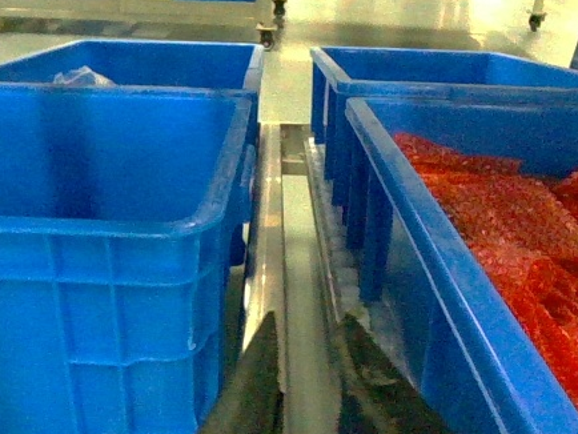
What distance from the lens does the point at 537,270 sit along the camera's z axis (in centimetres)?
37.3

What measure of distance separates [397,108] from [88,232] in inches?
15.88

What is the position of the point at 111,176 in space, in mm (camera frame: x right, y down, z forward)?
(-193, -44, 569)

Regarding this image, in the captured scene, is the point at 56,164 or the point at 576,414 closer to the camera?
the point at 576,414

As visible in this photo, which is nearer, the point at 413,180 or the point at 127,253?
the point at 127,253

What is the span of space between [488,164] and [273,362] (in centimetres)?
50.3

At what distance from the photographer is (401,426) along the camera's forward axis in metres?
0.073

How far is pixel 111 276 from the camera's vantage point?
24.7 cm

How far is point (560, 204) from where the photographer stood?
0.466 metres

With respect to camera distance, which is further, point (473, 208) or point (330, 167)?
point (330, 167)

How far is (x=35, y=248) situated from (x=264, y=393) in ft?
0.661

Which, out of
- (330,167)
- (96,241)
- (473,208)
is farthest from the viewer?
(330,167)

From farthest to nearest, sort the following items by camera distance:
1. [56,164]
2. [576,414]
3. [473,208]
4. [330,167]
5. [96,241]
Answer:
[330,167] → [56,164] → [473,208] → [96,241] → [576,414]

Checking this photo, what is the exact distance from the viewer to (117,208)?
586 millimetres

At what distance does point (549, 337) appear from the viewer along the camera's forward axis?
0.286 meters

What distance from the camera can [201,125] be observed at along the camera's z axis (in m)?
0.549

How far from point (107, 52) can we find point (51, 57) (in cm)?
15.4

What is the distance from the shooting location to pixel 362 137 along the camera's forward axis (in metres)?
0.446

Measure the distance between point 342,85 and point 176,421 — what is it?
400 mm

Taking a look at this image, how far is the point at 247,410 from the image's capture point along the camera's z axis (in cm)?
7.3

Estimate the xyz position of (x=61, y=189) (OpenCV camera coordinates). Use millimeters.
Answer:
(-250, -30, 575)

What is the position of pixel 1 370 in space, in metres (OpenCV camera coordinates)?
(-0.151, 0.081, 0.274)

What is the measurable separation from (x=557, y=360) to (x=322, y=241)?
0.380 metres
